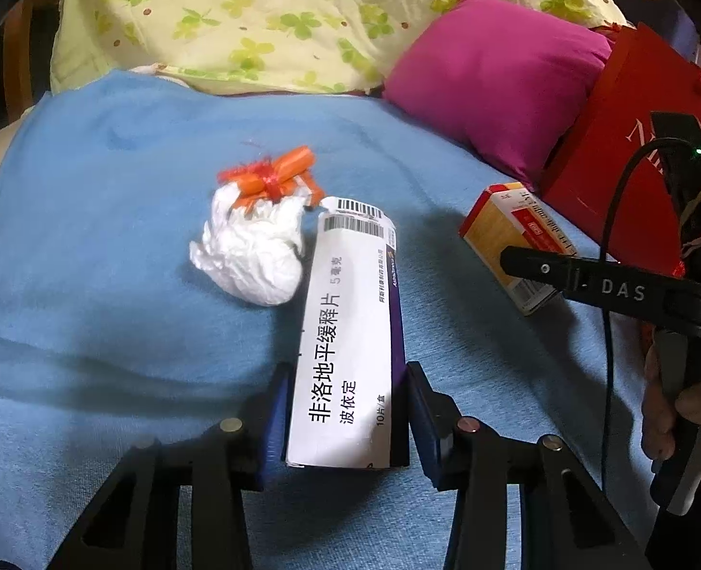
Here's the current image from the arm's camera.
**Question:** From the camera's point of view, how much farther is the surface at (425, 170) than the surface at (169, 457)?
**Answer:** Approximately 216 mm

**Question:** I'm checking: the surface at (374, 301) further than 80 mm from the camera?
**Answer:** Yep

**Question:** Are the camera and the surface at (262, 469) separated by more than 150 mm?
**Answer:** Nope

